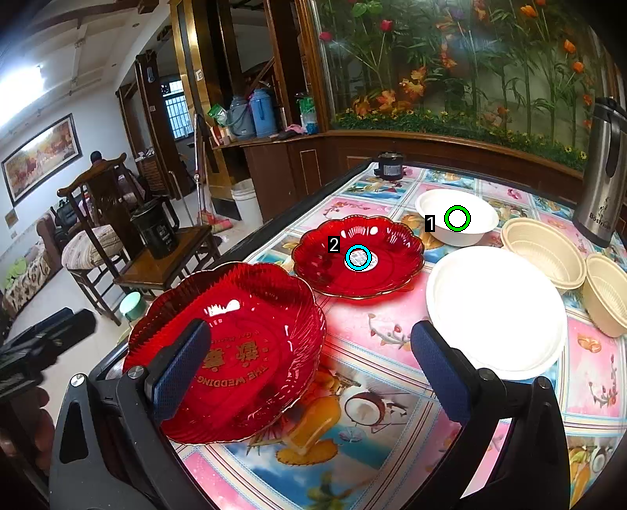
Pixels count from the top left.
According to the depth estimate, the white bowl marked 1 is 13.2 inches from the camera.
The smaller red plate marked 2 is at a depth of 12.3 inches.
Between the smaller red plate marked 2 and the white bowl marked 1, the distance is 7.3 inches.
